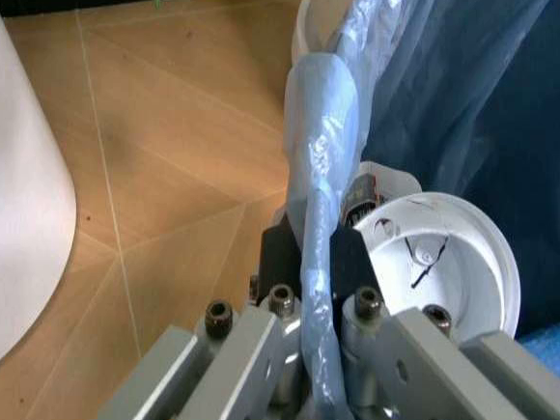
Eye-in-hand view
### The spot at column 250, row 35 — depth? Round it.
Roughly 0.73 meters.

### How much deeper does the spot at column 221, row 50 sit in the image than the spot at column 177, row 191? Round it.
Roughly 0.16 meters.

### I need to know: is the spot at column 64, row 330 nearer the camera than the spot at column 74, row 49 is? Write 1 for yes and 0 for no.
1

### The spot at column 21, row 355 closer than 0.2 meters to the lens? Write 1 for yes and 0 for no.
0

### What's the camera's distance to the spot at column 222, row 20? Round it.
Roughly 0.73 meters.

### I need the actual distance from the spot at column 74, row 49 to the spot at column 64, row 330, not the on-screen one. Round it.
Roughly 0.42 meters.

